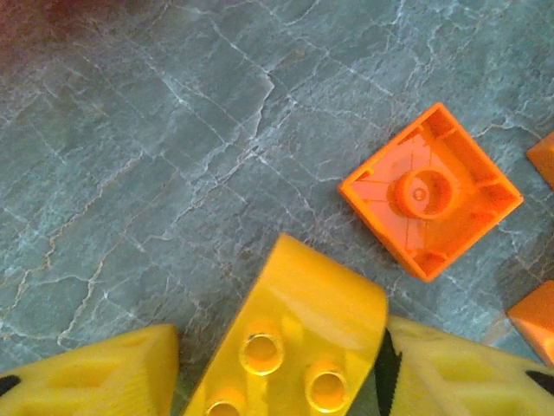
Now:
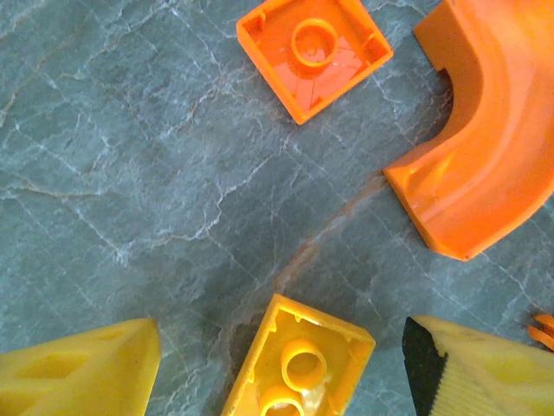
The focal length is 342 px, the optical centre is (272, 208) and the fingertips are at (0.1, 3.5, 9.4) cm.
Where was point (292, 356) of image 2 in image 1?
out of view
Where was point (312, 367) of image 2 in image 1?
out of view
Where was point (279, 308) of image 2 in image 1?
out of view
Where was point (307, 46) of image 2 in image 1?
[416, 189]
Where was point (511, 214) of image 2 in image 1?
out of view
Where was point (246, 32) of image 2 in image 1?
[353, 191]
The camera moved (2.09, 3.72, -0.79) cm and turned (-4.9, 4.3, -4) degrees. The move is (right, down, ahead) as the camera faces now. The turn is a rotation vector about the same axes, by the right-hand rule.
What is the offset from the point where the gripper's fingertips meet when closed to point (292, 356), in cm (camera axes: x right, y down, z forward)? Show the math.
Match in image 1: out of view, so can't triangulate
Estimated depth ~ 9.7 cm
Right of the camera = (x - centre x) * depth / focal length = (292 - 272) * 9.7 / 342 = 0.6 cm
Down from the camera = (y - centre y) * depth / focal length = (356 - 208) * 9.7 / 342 = 4.2 cm
From the fingertips = (right, down, depth) - fingertips = (0.6, 4.2, 9.7) - (0.1, 3.5, 9.4) = (0.5, 0.7, 0.3) cm
Would closing now pinch that exact spot? yes
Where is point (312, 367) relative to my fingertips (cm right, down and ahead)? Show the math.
Match in image 1: out of view, so can't triangulate
Estimated depth ~ 10.1 cm
Right of the camera = (x - centre x) * depth / focal length = (312 - 272) * 10.1 / 342 = 1.2 cm
Down from the camera = (y - centre y) * depth / focal length = (367 - 208) * 10.1 / 342 = 4.7 cm
From the fingertips = (right, down, depth) - fingertips = (1.2, 4.7, 10.1) - (0.1, 3.5, 9.4) = (1.1, 1.2, 0.7) cm
Would closing now pinch that exact spot? maybe
